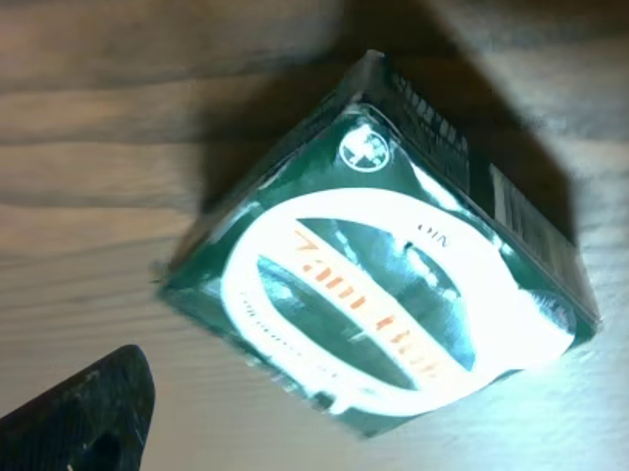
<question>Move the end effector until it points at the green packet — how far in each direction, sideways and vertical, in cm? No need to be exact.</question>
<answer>left: 0 centimetres and up: 2 centimetres</answer>
